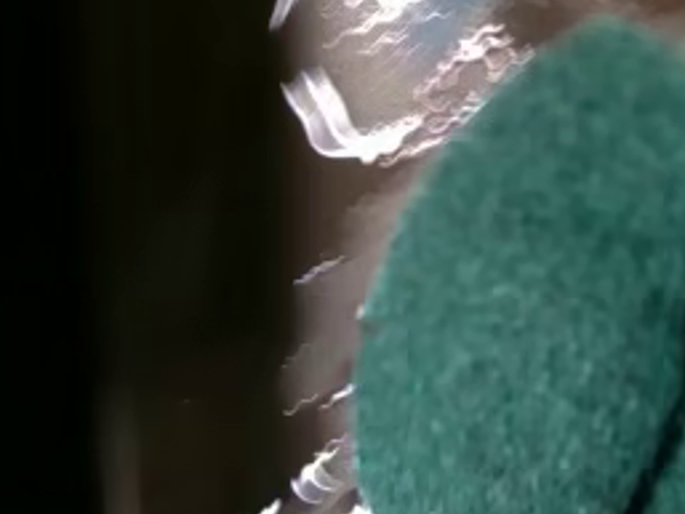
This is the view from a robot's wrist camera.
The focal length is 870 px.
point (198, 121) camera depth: 12.3 cm
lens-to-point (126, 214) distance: 13.3 cm
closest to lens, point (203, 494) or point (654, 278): point (654, 278)
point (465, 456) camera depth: 7.2 cm
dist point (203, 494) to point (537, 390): 8.1 cm
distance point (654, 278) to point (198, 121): 7.4 cm
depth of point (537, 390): 6.9 cm
